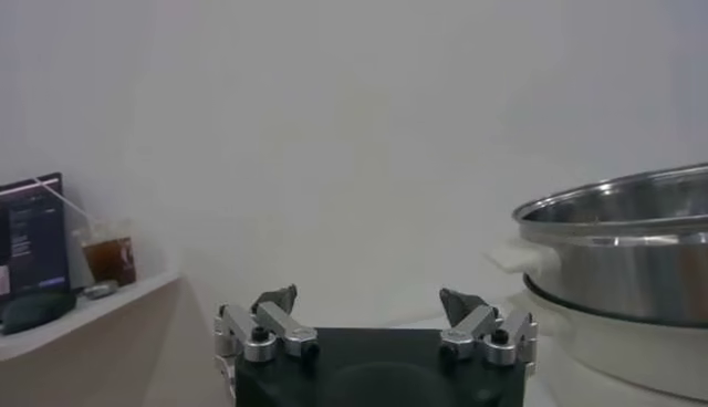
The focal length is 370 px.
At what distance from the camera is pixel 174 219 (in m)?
0.742

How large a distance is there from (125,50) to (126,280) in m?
0.437

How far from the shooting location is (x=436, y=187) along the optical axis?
70.1 centimetres

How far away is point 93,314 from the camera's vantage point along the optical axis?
1.753 feet

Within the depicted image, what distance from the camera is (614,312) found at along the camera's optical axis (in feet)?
0.899

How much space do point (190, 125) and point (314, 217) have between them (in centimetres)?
30.1

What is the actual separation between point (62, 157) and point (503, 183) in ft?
2.894

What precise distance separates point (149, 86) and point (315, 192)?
1.250 feet

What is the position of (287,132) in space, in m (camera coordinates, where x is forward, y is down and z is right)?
(0.702, -0.148, -0.129)

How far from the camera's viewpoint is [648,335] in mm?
257

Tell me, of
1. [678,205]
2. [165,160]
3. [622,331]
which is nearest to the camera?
[622,331]

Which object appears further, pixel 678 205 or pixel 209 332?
pixel 209 332

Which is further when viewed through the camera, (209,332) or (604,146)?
(209,332)

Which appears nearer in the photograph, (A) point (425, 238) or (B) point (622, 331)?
(B) point (622, 331)

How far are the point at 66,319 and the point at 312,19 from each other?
61.6 centimetres

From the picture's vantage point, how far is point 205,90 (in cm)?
69.6

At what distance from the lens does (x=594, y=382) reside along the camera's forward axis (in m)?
0.308

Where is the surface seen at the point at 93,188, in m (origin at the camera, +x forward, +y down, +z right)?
(0.744, -0.043, -0.536)

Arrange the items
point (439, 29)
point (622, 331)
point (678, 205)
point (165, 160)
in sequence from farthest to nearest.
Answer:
point (165, 160) → point (439, 29) → point (678, 205) → point (622, 331)

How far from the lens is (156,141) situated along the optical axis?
2.363 ft

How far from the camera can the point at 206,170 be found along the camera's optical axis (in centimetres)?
72.4

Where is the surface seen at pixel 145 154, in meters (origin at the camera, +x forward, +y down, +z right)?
(0.726, -0.110, -0.418)

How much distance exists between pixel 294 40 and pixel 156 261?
0.523 m
